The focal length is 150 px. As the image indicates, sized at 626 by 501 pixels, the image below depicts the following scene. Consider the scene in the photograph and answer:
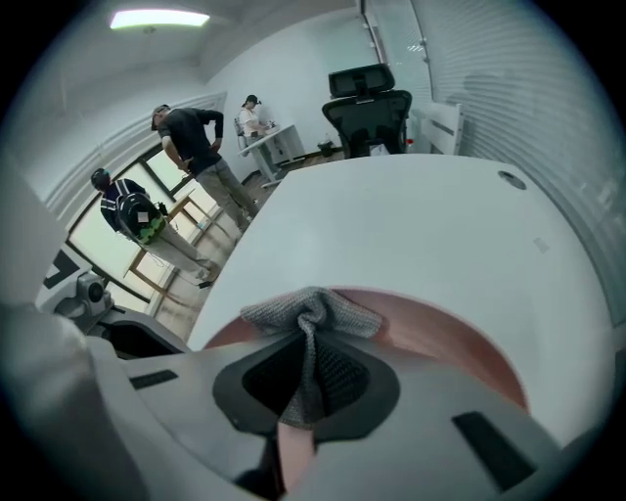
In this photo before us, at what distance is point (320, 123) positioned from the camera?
79.46 inches

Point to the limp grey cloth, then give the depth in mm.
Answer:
(314, 316), 106 mm

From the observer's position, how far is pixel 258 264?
0.19 meters

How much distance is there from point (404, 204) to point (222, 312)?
26.9 cm

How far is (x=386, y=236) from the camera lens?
0.15 m

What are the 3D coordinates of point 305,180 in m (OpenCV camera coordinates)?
(-0.015, -0.158, 0.298)

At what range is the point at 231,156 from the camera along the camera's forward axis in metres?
2.44

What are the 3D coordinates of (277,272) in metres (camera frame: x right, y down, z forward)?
(-0.042, 0.021, 0.171)

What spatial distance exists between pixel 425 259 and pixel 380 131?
106.3cm

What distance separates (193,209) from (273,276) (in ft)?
9.54

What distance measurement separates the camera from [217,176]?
1146 millimetres

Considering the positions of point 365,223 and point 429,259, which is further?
point 365,223

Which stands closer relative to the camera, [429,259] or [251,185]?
[429,259]

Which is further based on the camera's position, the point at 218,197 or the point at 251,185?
the point at 251,185

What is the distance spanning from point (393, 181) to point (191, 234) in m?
2.93

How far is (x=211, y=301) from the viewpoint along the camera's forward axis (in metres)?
0.18

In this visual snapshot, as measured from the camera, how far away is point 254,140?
204.1 cm

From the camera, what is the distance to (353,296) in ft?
0.36
